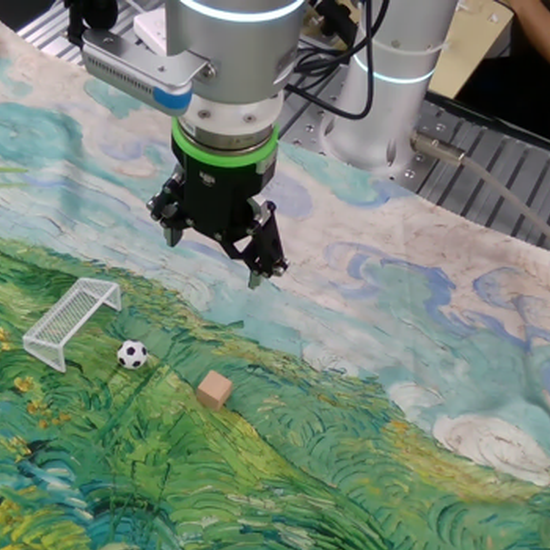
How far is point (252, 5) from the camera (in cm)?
45.7
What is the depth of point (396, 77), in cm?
101.7
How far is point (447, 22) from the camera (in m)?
0.969
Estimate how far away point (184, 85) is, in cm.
52.4
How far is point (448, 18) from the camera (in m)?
0.963
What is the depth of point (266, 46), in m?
0.489
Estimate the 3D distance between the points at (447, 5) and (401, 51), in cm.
8.2
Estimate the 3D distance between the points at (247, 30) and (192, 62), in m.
0.046
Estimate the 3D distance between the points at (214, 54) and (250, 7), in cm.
4.5
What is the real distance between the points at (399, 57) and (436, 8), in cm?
8.2
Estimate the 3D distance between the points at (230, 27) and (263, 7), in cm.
2.6
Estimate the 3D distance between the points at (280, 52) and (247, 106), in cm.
4.7
